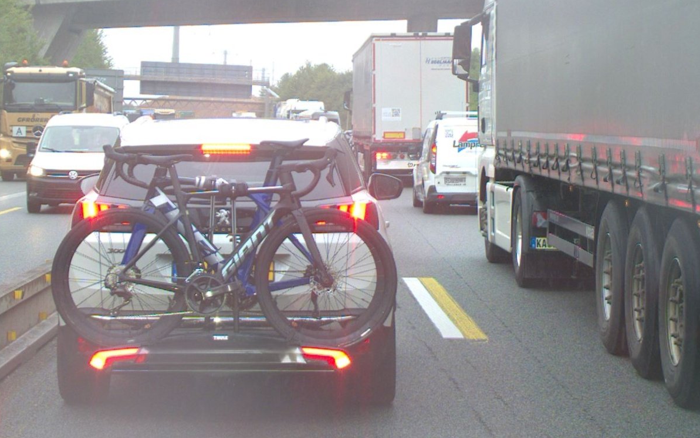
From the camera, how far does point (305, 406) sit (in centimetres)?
947

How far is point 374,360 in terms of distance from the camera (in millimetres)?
9689

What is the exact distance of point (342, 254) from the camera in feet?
33.3

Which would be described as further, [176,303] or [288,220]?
[176,303]

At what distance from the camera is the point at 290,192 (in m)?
9.53

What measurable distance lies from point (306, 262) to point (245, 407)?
2.89 ft

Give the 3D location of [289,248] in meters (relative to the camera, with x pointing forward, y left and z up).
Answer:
(9.53, 0.29, -0.14)

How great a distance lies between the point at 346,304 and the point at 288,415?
0.60 metres

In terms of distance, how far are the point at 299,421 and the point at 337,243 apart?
1048 millimetres

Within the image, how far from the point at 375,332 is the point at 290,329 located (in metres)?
0.44

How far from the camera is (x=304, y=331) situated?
31.5 ft

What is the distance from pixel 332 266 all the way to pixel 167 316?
3.02 ft

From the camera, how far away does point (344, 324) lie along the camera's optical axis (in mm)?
9523

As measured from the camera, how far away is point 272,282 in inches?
374

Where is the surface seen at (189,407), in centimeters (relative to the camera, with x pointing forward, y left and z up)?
(947, 75, -88)

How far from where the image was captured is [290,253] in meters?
9.54

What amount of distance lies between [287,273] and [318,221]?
23.7 inches

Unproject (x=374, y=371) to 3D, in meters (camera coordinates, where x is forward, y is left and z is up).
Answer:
(9.52, -0.12, -0.72)

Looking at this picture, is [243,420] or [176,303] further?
[176,303]

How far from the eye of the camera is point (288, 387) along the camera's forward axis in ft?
31.0
